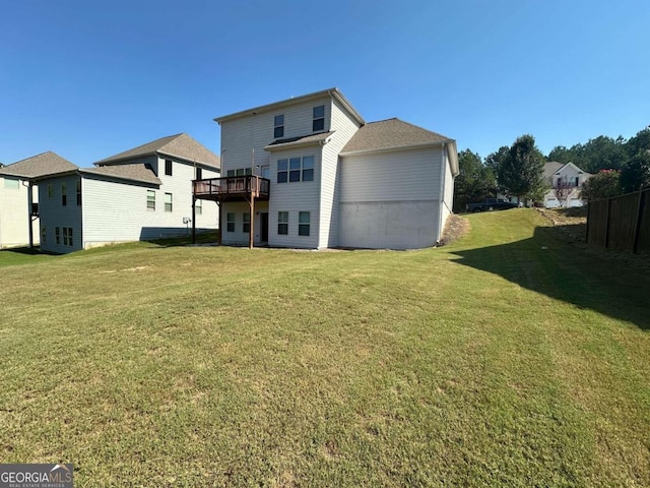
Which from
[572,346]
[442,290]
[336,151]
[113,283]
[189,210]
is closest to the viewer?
[572,346]

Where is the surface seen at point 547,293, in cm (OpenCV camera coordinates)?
(431, 95, 551)

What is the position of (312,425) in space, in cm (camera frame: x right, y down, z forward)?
(-11, 152, 239)

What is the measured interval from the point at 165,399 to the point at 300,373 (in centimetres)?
128

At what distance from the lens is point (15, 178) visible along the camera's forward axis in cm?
2442

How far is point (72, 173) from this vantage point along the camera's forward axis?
1836 cm

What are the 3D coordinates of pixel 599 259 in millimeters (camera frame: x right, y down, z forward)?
(8535, 489, 8844)

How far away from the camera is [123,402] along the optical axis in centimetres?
258

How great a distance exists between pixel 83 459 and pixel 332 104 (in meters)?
16.8

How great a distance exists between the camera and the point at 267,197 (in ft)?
55.1

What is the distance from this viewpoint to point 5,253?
809 inches

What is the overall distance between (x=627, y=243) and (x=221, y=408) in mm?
12815

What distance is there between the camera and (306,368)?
3.14m

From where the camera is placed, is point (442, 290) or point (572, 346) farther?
point (442, 290)

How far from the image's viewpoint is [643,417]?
7.89 ft

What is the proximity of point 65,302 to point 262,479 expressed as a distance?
5821 mm

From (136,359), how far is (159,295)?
2600 millimetres

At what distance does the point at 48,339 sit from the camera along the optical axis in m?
3.67

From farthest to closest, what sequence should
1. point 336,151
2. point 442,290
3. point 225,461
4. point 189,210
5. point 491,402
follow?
point 189,210, point 336,151, point 442,290, point 491,402, point 225,461

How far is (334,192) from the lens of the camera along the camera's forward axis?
16438mm

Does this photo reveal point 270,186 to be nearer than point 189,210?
Yes

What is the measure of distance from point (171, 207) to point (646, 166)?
1417 inches

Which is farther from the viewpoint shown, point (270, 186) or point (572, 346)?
point (270, 186)
